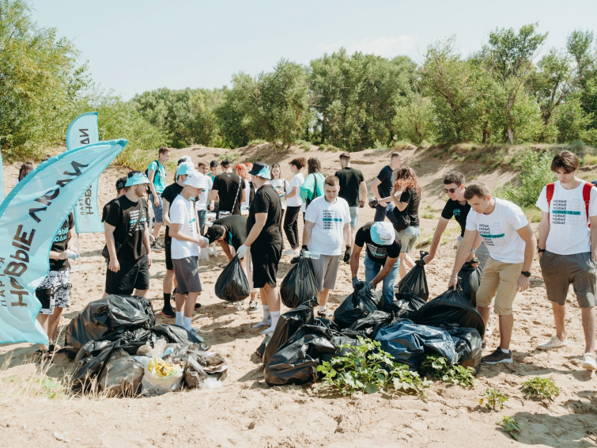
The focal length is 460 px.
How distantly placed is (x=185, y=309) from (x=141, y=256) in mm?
756

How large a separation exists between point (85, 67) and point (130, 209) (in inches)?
769

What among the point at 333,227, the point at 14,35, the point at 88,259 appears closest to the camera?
the point at 333,227

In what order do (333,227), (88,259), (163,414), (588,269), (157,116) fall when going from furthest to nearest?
(157,116) → (88,259) → (333,227) → (588,269) → (163,414)

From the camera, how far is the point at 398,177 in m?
6.21

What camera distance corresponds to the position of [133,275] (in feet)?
16.1

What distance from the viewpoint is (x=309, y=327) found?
3947mm

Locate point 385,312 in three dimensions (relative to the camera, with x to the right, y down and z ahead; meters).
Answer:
(0.88, 0.90, 4.67)

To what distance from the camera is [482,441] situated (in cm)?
296

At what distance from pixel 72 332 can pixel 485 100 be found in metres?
20.4

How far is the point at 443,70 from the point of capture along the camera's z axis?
21785 mm

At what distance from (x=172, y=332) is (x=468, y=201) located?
2.99m

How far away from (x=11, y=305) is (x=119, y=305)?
1.04 metres

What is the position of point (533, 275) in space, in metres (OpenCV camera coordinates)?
(3.94, 0.85, 7.72)

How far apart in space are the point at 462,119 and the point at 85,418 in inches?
864

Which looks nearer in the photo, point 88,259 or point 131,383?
point 131,383

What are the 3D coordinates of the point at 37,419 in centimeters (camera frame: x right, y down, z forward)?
(-168, 125, 293)

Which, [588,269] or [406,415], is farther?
[588,269]

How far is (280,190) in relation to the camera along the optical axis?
934cm

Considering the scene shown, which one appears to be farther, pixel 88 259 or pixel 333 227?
pixel 88 259

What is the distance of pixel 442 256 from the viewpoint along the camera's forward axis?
9271 millimetres

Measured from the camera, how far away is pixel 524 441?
3.00m

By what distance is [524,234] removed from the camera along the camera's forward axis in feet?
13.3
